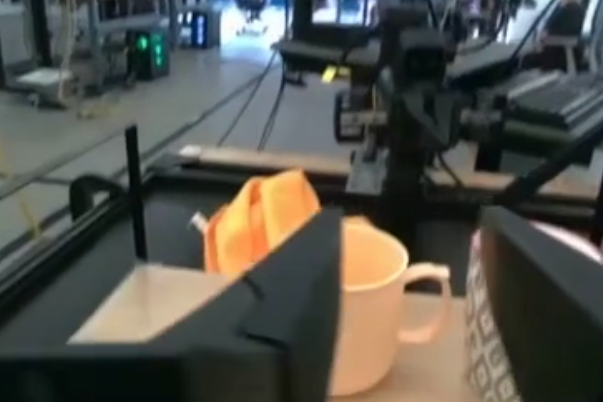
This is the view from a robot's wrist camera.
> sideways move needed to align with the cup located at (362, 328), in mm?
left 12 millimetres
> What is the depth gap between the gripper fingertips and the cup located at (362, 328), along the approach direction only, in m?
approx. 0.179 metres
